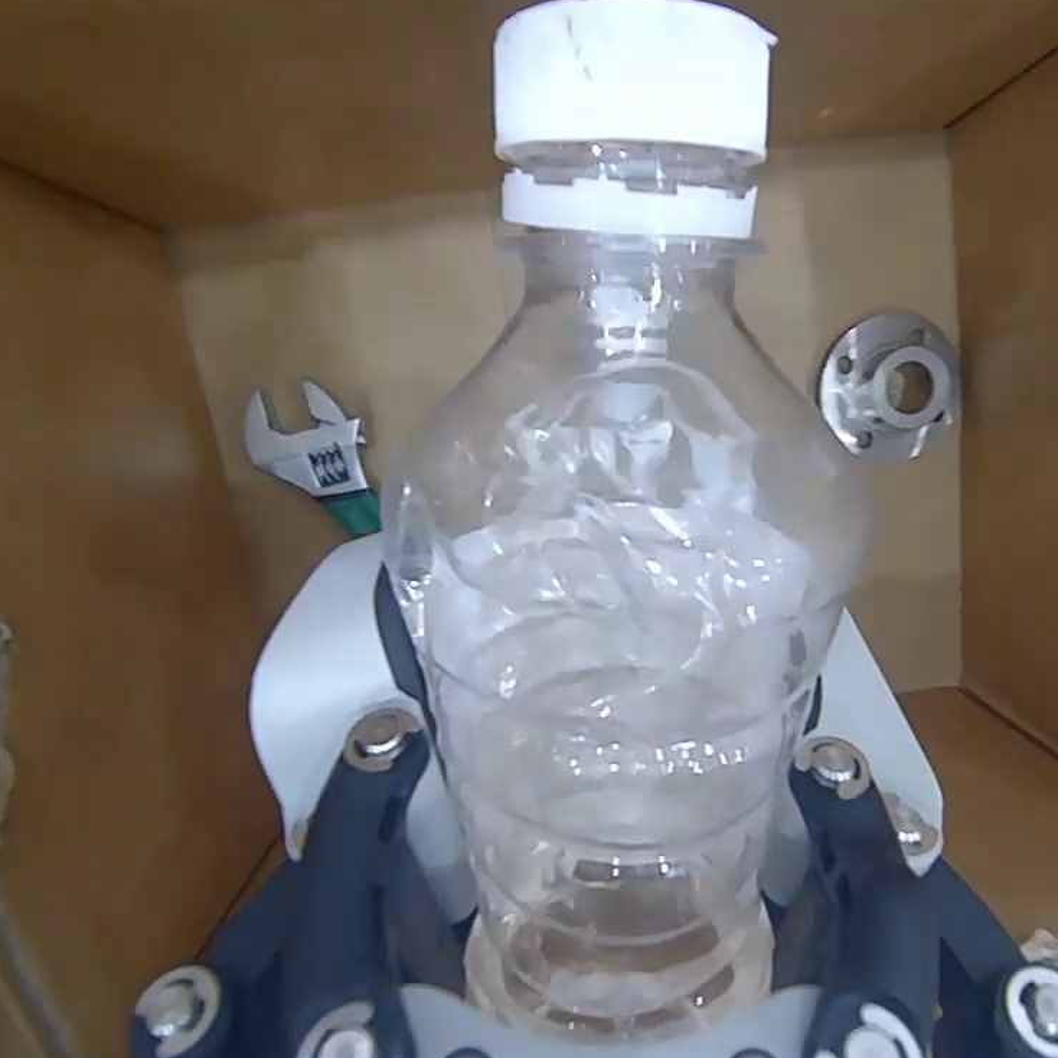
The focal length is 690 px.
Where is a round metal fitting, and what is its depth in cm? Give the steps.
Position in the image: (890, 387)
Edges: (888, 312), (888, 457)
Size in the image = 457 − 312 = 145 px
Physical size ≈ 5.5 cm
Depth = focal length × physical size ÷ size in the image = 690 × 5.5 ÷ 145 = 26.2 cm
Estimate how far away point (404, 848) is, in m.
0.090
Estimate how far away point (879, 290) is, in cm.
26.3
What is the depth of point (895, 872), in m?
0.081
